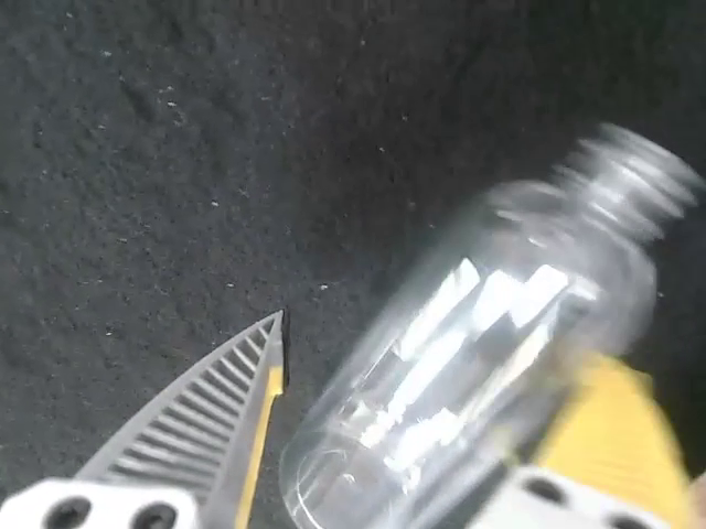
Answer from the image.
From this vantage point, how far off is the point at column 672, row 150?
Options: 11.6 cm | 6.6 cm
11.6 cm

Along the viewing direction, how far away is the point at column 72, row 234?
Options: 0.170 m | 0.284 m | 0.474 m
0.170 m

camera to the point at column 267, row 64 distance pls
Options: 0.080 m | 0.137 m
0.137 m

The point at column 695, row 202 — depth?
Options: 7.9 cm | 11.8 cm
11.8 cm

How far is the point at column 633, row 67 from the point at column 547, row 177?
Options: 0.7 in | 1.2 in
1.2 in

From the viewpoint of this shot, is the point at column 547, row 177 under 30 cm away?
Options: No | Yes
Yes

